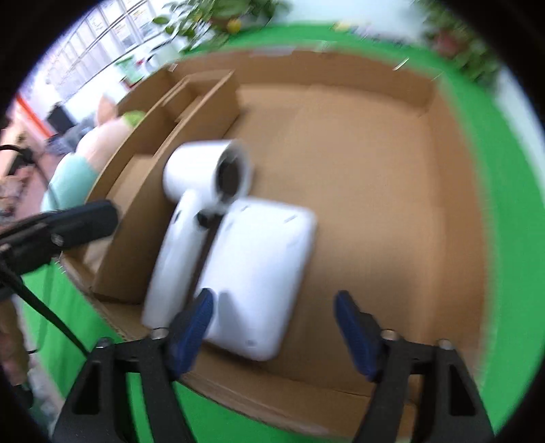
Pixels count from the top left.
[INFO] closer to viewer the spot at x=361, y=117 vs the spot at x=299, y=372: The spot at x=299, y=372
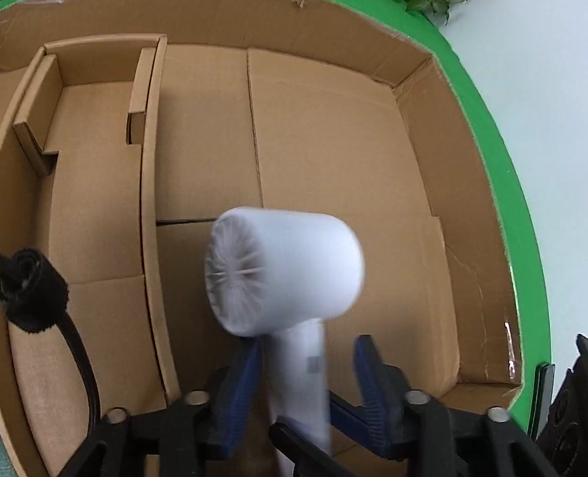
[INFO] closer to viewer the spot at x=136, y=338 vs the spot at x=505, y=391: The spot at x=136, y=338
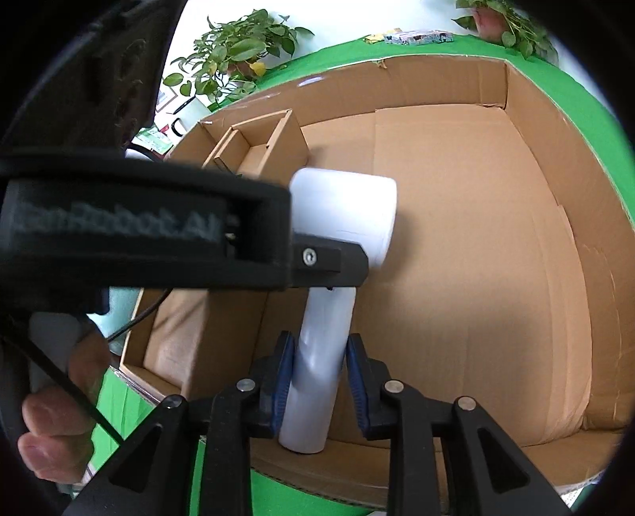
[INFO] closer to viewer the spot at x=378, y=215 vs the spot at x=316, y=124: The spot at x=378, y=215
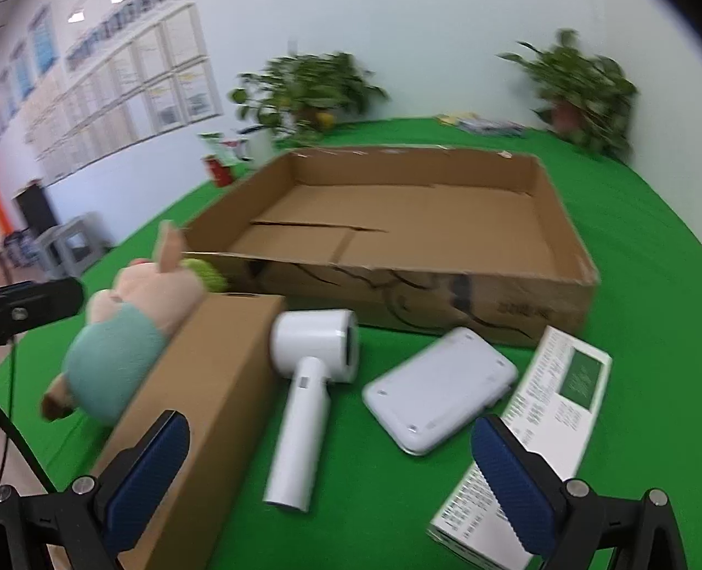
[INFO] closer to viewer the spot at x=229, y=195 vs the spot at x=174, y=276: The spot at x=174, y=276
